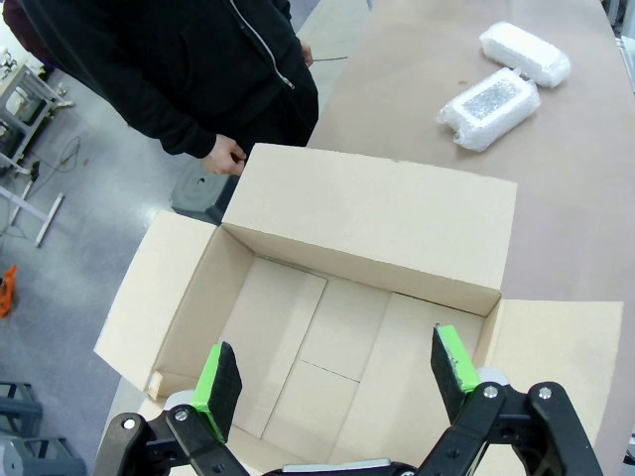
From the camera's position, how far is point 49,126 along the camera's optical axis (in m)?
3.24

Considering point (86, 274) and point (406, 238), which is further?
point (86, 274)

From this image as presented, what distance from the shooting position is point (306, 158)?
0.44 m

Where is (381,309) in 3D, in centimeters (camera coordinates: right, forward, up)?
(8.3, 45.2, -8.8)

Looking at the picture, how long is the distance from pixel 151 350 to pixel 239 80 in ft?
1.79

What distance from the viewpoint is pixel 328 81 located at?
6.446 feet

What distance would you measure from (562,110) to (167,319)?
691mm

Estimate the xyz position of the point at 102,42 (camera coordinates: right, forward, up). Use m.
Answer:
(-0.363, 0.463, 0.338)

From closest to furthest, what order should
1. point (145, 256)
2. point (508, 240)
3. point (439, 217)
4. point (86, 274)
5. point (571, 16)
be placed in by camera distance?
point (508, 240) → point (439, 217) → point (145, 256) → point (571, 16) → point (86, 274)

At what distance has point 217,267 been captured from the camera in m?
0.48

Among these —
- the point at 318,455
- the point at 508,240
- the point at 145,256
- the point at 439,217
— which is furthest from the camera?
the point at 145,256

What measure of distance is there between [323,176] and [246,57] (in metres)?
0.41

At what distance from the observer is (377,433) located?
39.0cm

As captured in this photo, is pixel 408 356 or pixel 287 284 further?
pixel 287 284

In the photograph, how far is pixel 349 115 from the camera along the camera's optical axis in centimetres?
60.4

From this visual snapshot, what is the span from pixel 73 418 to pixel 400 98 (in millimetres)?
2285

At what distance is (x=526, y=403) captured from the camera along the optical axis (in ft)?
0.28

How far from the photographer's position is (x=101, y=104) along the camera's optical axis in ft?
9.49

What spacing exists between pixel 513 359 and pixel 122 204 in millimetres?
2366

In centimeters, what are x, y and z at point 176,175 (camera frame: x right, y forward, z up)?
(-85.6, 204.3, 40.5)

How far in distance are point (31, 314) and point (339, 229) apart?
2.81 metres

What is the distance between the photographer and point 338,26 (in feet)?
7.21
